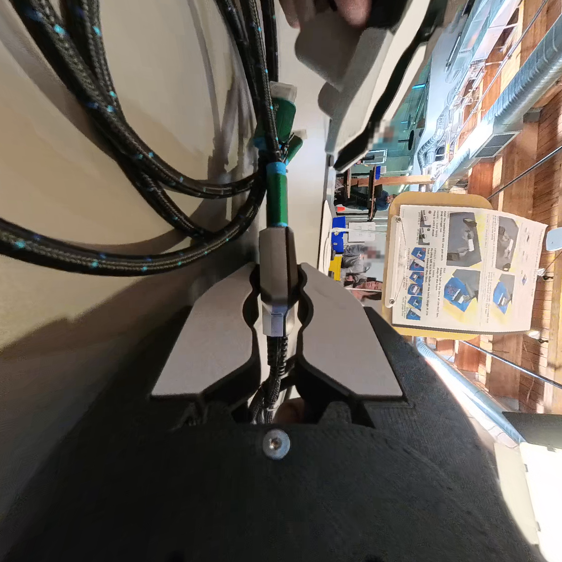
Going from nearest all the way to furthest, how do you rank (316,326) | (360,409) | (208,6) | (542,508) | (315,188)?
(360,409) < (316,326) < (208,6) < (315,188) < (542,508)

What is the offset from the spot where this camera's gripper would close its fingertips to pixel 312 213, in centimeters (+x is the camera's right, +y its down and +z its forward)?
(5.5, -10.6, 25.5)

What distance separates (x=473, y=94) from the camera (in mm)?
4814

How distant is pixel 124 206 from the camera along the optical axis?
83mm

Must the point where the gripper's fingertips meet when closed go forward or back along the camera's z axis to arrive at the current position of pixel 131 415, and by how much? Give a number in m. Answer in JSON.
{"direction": "back", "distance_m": 0.086}

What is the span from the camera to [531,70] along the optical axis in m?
2.619

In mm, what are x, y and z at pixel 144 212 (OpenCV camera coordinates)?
(-52, -26, 90)

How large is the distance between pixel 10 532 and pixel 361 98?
0.209 meters

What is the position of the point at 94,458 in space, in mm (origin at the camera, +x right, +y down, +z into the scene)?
(-40, 39, 51)

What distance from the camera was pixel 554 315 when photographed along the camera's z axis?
2666mm

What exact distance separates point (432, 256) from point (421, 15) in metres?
0.515

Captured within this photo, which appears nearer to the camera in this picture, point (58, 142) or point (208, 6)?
point (58, 142)

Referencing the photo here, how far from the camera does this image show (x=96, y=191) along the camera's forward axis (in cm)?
7.4

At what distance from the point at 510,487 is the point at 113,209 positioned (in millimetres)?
869

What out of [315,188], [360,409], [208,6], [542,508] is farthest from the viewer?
[542,508]

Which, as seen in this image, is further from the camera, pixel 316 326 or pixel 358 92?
pixel 358 92

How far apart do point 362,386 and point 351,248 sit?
9.972 feet

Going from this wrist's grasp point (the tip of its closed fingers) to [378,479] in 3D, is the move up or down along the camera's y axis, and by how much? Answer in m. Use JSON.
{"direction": "down", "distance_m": 0.046}

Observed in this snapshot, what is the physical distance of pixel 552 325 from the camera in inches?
105.85

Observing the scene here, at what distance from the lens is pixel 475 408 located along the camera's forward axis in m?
3.405

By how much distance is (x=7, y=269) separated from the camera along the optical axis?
0.056 meters

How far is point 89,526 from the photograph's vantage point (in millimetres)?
40

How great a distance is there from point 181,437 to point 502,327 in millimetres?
757

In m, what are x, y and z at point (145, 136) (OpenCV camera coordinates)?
(-0.051, -0.054, 0.088)

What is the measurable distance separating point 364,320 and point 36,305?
0.099 meters

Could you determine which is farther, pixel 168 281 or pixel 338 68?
pixel 338 68

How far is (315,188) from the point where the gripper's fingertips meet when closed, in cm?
30.0
